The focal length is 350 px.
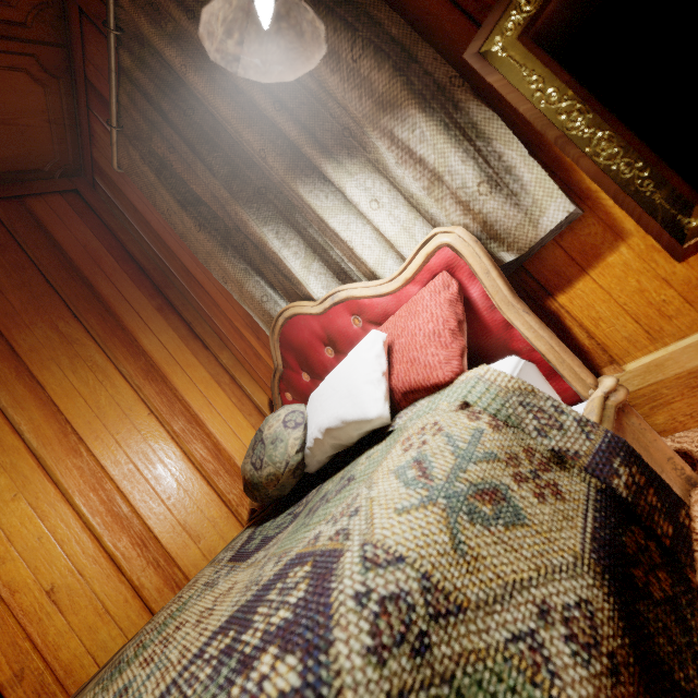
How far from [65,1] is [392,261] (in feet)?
6.86

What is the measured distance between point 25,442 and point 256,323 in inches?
44.0

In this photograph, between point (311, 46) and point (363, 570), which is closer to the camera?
point (363, 570)

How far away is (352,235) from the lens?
1144 millimetres

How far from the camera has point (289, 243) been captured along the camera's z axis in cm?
130

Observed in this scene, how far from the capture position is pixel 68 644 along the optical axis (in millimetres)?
1277

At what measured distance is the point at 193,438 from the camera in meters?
1.83

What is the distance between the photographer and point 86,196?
2.28 m

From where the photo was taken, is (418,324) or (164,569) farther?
(164,569)

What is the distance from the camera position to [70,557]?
139 cm

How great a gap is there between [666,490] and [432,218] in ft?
2.56

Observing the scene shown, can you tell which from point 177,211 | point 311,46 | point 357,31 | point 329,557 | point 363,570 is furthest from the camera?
point 177,211

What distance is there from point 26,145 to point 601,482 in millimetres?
2991

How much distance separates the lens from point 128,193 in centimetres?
210

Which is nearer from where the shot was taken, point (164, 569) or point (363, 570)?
point (363, 570)

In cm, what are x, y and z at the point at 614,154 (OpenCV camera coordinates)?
(37, -27, 48)

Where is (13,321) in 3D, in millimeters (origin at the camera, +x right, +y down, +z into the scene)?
(-1656, -137, 1724)

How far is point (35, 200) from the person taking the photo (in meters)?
2.10

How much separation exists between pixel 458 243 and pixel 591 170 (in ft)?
1.23

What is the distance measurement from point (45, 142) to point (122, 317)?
3.77 ft

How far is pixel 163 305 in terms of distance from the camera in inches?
84.2

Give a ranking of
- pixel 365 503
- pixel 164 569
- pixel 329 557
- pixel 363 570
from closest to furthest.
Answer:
pixel 363 570 < pixel 329 557 < pixel 365 503 < pixel 164 569

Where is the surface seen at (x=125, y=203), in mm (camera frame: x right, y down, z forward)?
(-1388, -906, 2172)
